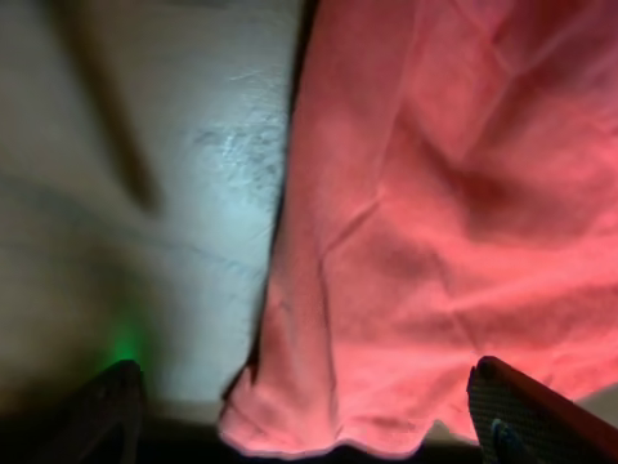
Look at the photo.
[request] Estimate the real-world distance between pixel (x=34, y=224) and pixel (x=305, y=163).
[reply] 7.1 centimeters
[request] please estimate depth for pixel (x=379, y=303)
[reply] 13.1 centimeters
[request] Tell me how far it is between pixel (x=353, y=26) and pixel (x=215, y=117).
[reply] 3.4 centimeters
